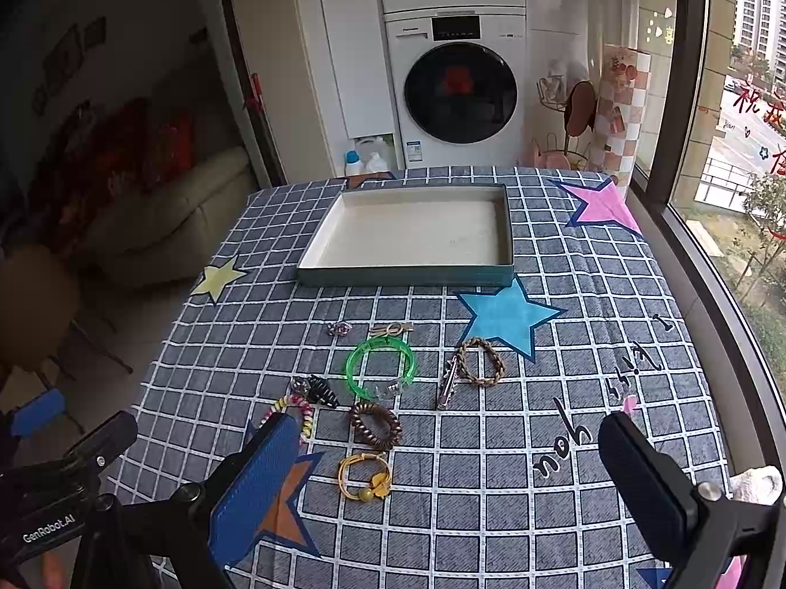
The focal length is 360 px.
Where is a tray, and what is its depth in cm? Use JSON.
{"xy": [448, 235], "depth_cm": 52.6}
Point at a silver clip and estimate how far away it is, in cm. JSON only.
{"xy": [448, 386], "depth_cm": 35.7}
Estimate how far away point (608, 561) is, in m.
0.233
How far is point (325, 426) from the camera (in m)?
0.341
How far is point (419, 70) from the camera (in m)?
1.271
